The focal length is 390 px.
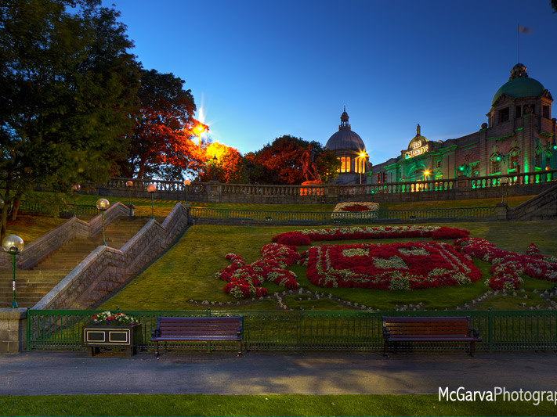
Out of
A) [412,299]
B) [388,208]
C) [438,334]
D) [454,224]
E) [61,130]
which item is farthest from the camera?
[388,208]

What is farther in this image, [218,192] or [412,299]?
[218,192]

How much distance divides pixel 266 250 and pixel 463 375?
39.7 feet

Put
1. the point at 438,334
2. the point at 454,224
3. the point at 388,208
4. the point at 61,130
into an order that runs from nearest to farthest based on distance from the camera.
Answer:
1. the point at 438,334
2. the point at 61,130
3. the point at 454,224
4. the point at 388,208

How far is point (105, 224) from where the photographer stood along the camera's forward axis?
24034 mm

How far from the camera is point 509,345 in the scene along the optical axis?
10.6 meters

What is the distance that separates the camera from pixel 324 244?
850 inches

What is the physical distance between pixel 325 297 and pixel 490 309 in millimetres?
5597

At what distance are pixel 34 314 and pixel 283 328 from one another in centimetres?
714

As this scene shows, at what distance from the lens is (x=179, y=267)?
1850 centimetres

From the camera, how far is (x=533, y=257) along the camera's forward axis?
16844mm

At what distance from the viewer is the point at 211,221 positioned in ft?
93.6

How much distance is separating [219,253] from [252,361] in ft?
36.6

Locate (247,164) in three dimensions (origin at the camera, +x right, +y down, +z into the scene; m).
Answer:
(-5.82, -8.33, 74.40)

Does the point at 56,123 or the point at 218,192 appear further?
the point at 218,192

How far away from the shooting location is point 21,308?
1096cm

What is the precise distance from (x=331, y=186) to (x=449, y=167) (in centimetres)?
4492

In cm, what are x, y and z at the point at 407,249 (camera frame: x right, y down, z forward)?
(615, 194, 1868)

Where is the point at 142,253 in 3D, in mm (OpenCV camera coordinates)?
(-6780, 2236, 19530)

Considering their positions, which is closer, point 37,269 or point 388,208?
point 37,269

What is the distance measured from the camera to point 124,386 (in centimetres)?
779

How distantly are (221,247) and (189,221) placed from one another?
6.87 meters

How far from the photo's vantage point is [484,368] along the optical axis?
29.7 ft
